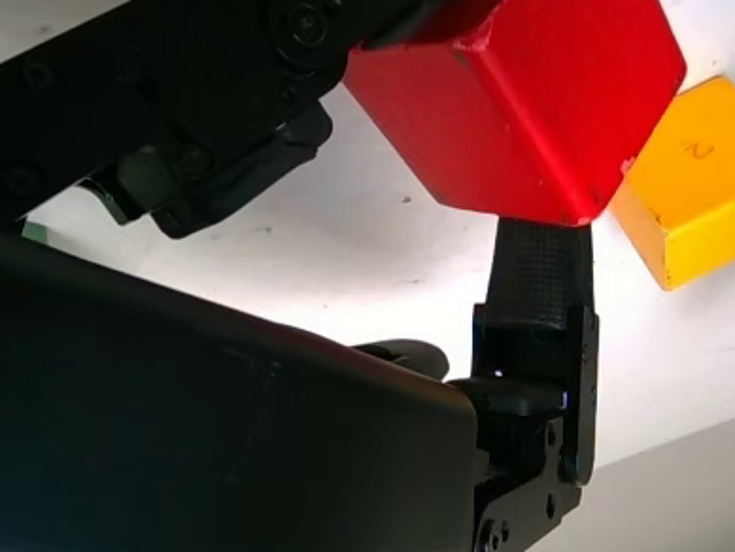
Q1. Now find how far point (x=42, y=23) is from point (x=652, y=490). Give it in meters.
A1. 0.881 m

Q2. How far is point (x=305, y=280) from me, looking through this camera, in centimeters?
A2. 27.4 cm or so.

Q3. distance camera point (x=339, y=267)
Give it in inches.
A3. 10.8 in or so.

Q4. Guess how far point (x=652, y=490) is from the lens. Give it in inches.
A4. The camera is 34.5 in from point (x=652, y=490).

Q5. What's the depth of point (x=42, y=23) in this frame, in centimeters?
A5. It's roughly 15.7 cm from the lens.

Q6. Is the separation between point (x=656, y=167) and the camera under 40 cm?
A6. yes

